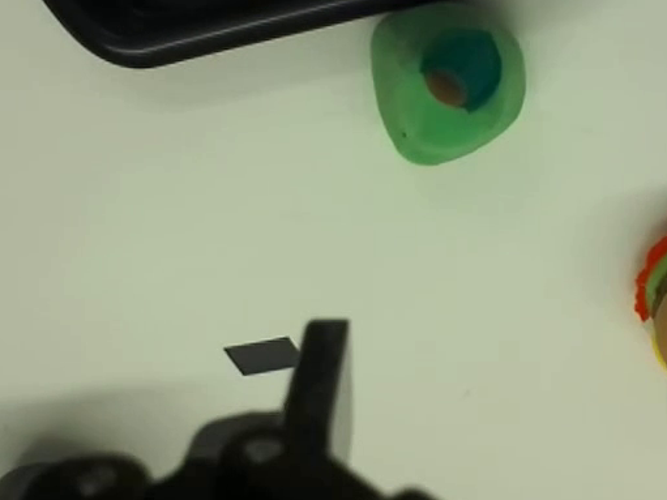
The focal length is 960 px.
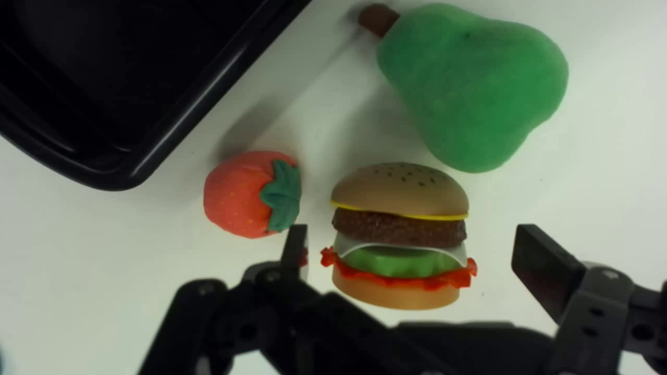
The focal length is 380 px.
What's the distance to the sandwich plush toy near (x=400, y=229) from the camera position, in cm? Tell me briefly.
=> Measured from the camera, the sandwich plush toy near (x=400, y=229) is 15.7 centimetres away.
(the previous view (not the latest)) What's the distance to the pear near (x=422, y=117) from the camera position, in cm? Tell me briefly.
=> Relative to the camera, the pear near (x=422, y=117) sits at a depth of 35.1 centimetres.
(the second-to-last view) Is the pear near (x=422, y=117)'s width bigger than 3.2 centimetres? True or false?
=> true
